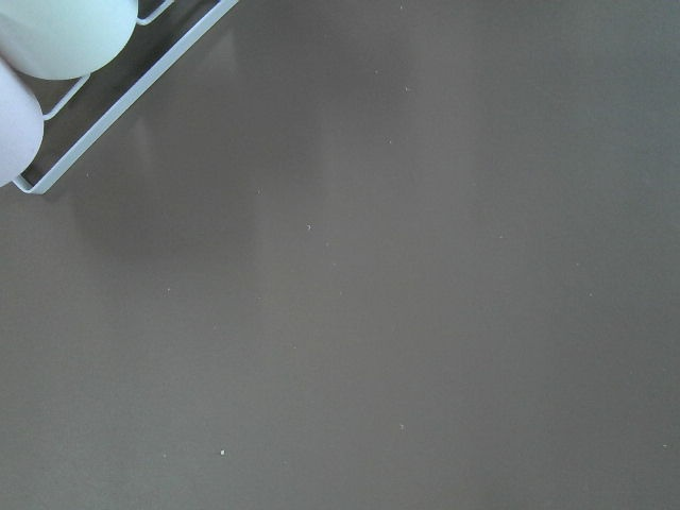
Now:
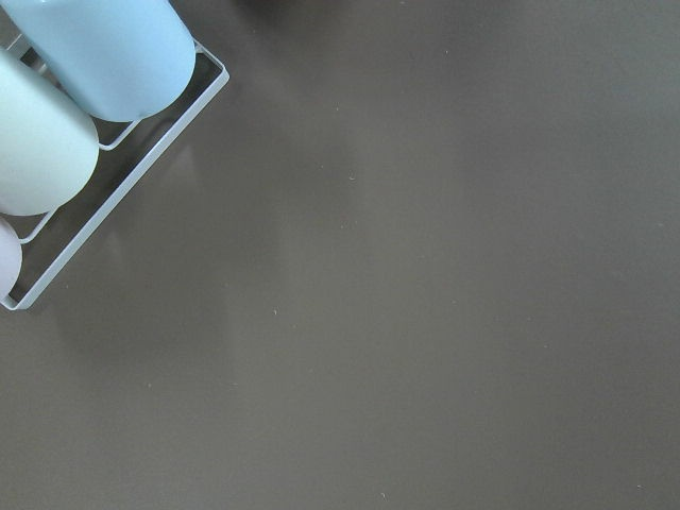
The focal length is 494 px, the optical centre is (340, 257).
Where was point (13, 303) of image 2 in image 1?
[27, 185]
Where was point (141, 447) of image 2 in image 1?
[156, 352]
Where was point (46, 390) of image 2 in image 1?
[58, 282]
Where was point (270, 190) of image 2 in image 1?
[317, 92]
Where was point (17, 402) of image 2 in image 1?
[27, 291]
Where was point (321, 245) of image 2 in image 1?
[366, 160]
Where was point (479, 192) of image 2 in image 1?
[545, 121]
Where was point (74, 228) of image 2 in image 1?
[99, 111]
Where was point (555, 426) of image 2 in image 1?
[587, 377]
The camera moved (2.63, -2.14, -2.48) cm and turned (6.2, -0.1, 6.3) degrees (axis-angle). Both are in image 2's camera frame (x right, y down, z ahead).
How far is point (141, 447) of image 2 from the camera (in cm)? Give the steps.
Same point in image 1: (156, 352)
Lens distortion: small
Corrected for the turn = (156, 352) rotated by (-6.2, 0.1, -6.3) degrees = (166, 429)
Shift in x = 166 - 141 = 25 px
Pixels from centre = 166 - 340 = -174 px
Depth = (focal length * move right - pixels from centre * move ahead) / shift = (494 * 2.63 - (-174) * (-2.48)) / 25 = (1299.22 - 431.52) / 25 = 867.7 / 25 = 34.7 cm
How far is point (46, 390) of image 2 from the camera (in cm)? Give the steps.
Same point in image 1: (58, 282)
Lens distortion: small
Corrected for the turn = (58, 282) rotated by (-6.2, 0.1, -6.3) degrees = (62, 367)
Shift in y = 367 - 390 = -23 px
Pixels from centre = 367 - 257 = 110 px
Depth = (focal length * move down - pixels from centre * move ahead) / shift = (494 * (-2.14) - 110 * (-2.48)) / (-23) = (-1057.16 - (-272.8)) / (-23) = -784.36 / (-23) = 34.1 cm
